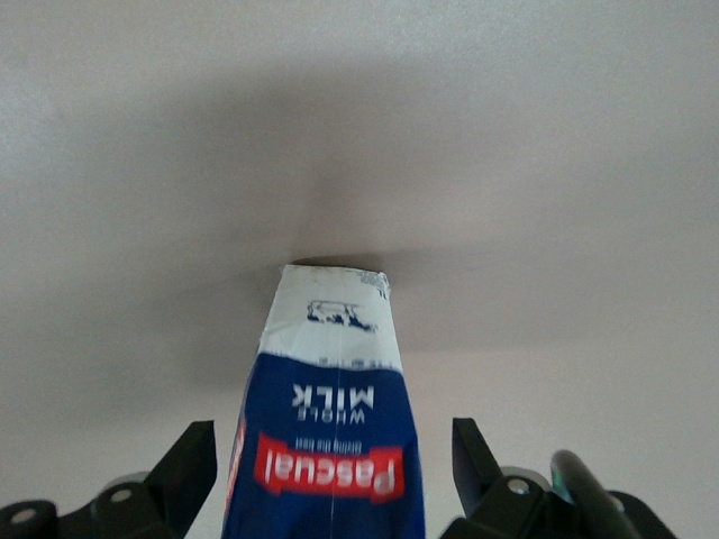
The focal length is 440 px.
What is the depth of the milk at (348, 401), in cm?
19.9
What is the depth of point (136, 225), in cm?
29.4
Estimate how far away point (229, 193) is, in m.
0.283
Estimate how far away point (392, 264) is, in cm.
30.5
